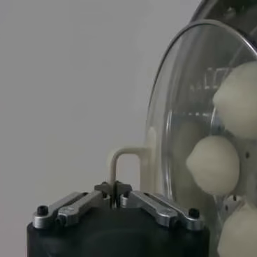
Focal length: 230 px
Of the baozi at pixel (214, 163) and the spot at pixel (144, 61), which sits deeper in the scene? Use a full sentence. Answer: Seen from the camera, of the baozi at pixel (214, 163) and the spot at pixel (144, 61) the further one is the spot at pixel (144, 61).
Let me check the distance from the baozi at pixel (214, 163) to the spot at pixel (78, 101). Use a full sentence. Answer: The distance from the baozi at pixel (214, 163) to the spot at pixel (78, 101) is 322 millimeters.
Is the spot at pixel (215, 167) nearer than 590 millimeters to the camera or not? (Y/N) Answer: Y
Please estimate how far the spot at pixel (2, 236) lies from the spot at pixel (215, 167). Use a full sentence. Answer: The direct distance between the spot at pixel (2, 236) and the spot at pixel (215, 167) works out to 483 millimeters.
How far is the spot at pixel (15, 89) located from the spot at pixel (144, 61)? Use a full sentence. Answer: From the spot at pixel (15, 89) to the spot at pixel (144, 61) it is 290 millimeters.
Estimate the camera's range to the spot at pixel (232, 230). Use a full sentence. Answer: The depth of the spot at pixel (232, 230) is 219 millimeters.
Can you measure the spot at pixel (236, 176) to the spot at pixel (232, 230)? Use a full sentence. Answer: Measured in 3D, the distance from the spot at pixel (236, 176) to the spot at pixel (232, 230) is 70 millimeters.
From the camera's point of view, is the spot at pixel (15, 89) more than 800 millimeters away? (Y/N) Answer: N
